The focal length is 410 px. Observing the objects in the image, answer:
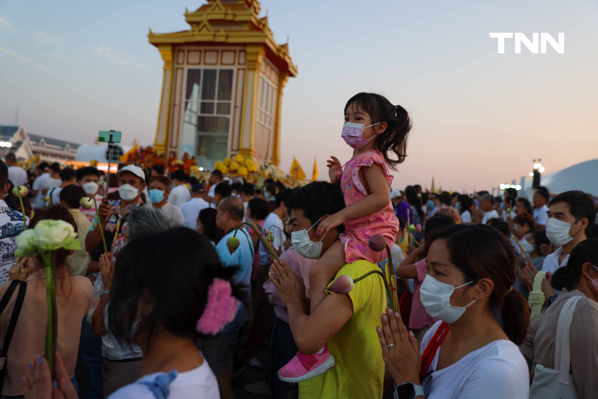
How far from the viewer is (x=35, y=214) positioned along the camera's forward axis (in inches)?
110

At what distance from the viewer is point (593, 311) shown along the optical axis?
2.15 meters

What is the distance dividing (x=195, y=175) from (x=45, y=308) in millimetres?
13605

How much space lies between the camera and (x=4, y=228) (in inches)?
111

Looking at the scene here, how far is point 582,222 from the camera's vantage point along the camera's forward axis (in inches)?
133

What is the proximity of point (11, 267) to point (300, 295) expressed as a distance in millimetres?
1865

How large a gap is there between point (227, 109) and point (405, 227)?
56.2ft

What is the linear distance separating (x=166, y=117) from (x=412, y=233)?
54.4 ft

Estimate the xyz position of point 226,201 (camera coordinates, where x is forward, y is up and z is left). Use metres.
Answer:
(4.20, -0.02, 0.74)

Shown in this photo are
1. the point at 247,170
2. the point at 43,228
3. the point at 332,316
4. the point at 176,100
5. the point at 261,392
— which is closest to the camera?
the point at 43,228

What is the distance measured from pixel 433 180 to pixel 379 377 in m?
22.6

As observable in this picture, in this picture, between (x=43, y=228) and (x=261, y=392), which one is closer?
(x=43, y=228)

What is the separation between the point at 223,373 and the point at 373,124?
253 cm

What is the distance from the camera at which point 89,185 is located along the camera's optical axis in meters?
6.13

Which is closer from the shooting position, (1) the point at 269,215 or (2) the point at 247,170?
(1) the point at 269,215

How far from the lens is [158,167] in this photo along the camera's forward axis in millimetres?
9273

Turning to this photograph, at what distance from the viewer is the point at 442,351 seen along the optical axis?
1725 millimetres

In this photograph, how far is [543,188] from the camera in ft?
25.5

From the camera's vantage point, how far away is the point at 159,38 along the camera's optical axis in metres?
20.3

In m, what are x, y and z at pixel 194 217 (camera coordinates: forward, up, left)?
(6.67, -0.30, 1.69)

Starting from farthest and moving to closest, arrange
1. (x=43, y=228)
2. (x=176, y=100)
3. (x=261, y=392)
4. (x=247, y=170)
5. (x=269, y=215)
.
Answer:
(x=176, y=100), (x=247, y=170), (x=269, y=215), (x=261, y=392), (x=43, y=228)

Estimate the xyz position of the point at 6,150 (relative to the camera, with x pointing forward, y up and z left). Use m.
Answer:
(32.16, 3.84, 22.84)
